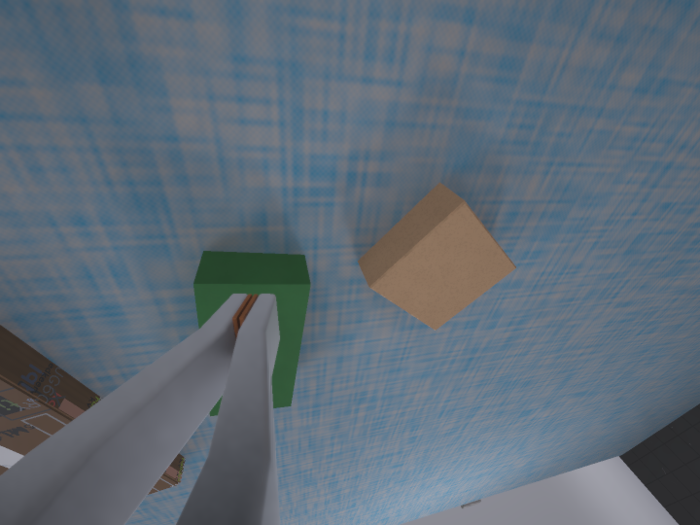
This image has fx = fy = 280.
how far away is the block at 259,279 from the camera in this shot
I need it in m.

about 0.125 m

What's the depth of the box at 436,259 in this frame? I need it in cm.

about 14.0 cm

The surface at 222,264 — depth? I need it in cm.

about 12.8 cm

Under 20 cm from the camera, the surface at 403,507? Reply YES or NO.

NO

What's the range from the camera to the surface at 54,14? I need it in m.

about 0.081 m

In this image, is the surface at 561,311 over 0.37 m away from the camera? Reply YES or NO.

NO

